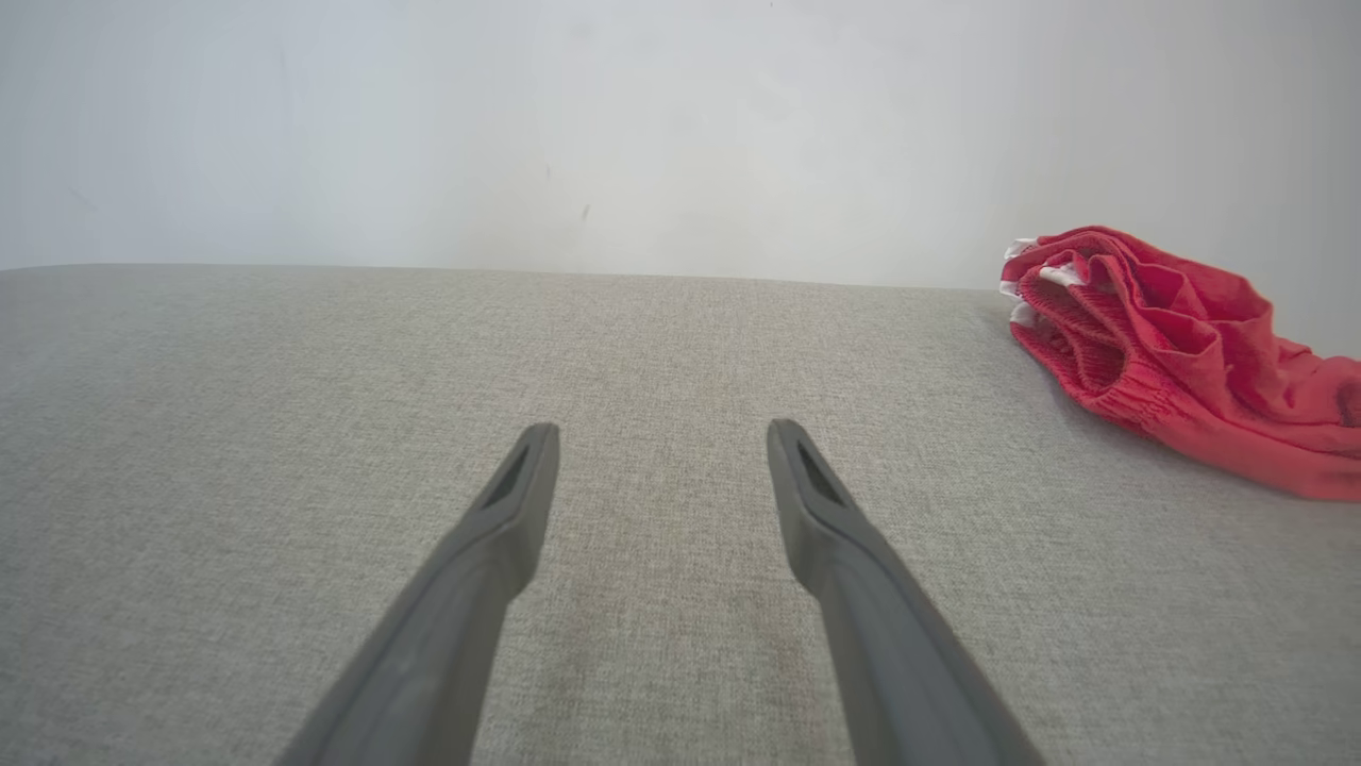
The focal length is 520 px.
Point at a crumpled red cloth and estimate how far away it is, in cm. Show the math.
Pixel: (1170, 351)
Edge pixels: (1160, 443), (1224, 270)
Apparent span = sqrt((1224 - 1160)**2 + (443 - 270)**2) = 184 px
Actual span ~ 6.9 cm
Depth = focal length * actual span / apparent span = 520 * 6.9 / 184 = 19.5 cm
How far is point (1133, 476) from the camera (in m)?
0.192
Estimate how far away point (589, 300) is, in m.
0.315
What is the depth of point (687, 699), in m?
0.127
